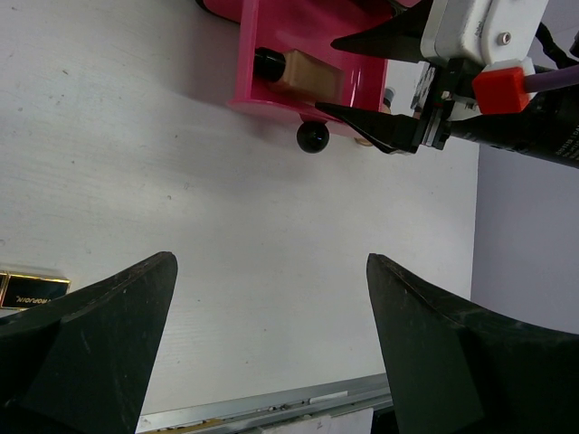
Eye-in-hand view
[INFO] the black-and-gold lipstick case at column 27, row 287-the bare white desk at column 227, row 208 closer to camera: the black-and-gold lipstick case
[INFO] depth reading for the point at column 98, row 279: 28 centimeters
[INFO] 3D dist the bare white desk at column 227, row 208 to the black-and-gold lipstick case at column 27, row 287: 18 centimeters
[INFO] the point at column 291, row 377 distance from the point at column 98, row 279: 24 centimeters
